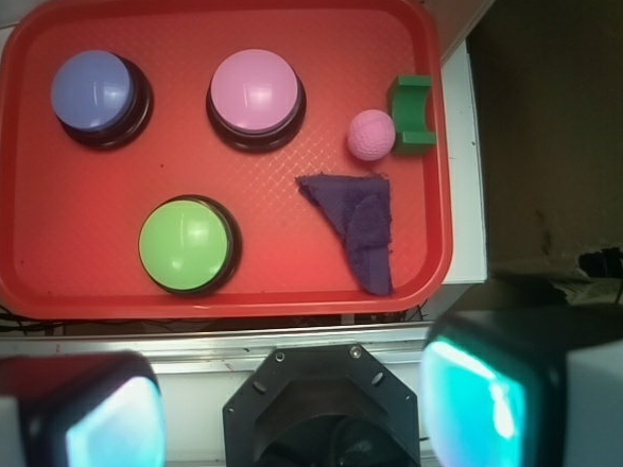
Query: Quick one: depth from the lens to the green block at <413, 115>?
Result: 32.5 cm.
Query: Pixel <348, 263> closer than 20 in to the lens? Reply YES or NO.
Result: YES.
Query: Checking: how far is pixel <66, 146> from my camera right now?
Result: 31.5 cm.
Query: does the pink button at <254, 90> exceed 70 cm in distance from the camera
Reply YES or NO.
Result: NO.
